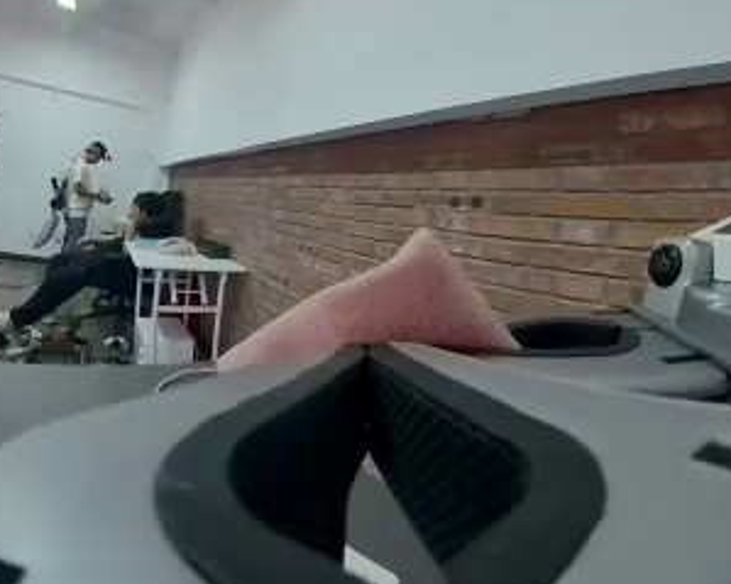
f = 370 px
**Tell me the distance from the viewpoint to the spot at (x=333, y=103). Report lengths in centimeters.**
121.3 cm from the camera.

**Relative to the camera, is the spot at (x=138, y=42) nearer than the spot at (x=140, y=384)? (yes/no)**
No.

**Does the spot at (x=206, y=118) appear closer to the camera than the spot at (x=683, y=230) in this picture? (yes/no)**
No.

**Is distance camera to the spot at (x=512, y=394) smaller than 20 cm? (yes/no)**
Yes.

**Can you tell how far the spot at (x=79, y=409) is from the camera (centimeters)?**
57.1 cm from the camera.

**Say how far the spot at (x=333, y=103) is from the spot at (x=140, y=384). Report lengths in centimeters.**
roughly 106.7 cm

